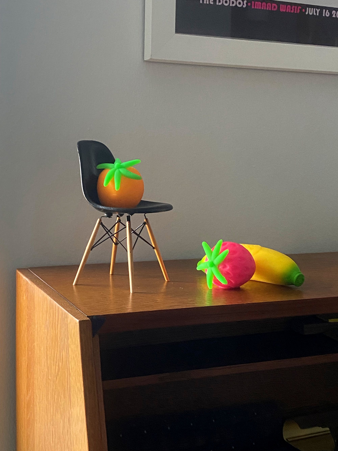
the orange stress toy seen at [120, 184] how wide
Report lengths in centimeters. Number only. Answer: 4.4
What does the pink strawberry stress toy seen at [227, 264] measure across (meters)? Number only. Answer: 0.042
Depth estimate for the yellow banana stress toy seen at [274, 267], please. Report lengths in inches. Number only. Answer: 28.0
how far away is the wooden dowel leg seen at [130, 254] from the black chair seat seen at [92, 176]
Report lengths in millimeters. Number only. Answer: 87
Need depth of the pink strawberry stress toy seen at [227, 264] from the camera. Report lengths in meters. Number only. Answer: 0.681
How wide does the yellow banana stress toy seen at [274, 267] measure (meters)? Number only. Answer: 0.030
